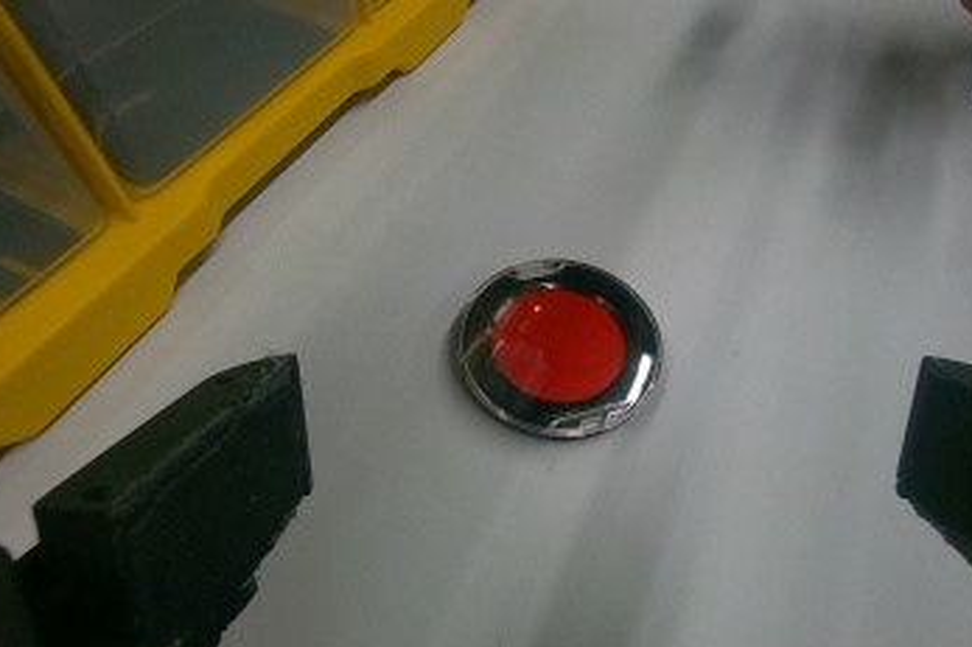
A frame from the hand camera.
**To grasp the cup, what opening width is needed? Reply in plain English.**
I'd need a view that shows the cup, and this one doesn't.

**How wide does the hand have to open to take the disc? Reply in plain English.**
The disc is roughly 63 mm across.

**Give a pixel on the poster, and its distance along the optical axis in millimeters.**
I can't tell, because I don't see any poster.

